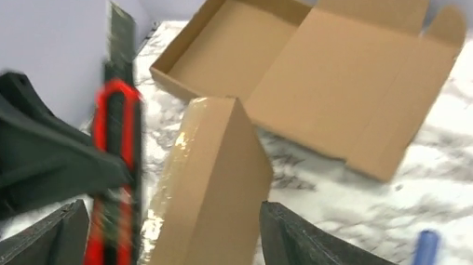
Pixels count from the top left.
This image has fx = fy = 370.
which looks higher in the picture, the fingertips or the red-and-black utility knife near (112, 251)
The fingertips.
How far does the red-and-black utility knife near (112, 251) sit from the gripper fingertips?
Around 9.2 cm.
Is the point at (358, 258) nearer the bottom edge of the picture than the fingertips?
Yes.
